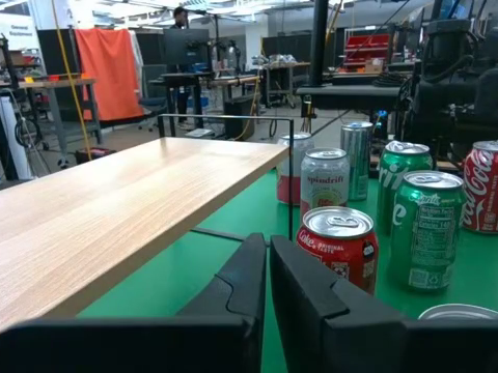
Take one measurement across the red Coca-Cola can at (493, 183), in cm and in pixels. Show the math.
Real size ≈ 12.6 cm
Edges: (491, 232), (495, 140)
Apparent size = √((495 - 491)² + (232 - 140)²) = 92 px
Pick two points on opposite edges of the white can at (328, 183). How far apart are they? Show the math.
Real size ≈ 6.1 cm
Edges: (301, 183), (348, 183)
Apparent size = 348 - 301 = 47 px
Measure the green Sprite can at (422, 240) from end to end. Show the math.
Real size ≈ 12.5 cm
Edges: (415, 288), (434, 171)
Apparent size = √((434 - 415)² + (288 - 171)²) = 119 px
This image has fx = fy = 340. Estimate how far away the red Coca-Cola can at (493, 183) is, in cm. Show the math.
Depth = focal length × real size / apparent size = 340 × 12.6 / 92 = 46.6 cm
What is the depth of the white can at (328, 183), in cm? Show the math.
Depth = focal length × real size / apparent size = 340 × 6.1 / 47 = 44.1 cm
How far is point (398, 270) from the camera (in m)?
0.367
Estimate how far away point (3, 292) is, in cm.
16.0
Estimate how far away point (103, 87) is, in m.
4.976
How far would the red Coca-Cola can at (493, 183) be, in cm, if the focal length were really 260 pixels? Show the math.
Depth = focal length × real size / apparent size = 260 × 12.6 / 92 = 35.6 cm
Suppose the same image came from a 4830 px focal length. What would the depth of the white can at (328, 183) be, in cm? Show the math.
Depth = focal length × real size / apparent size = 4830 × 6.1 / 47 = 626.9 cm
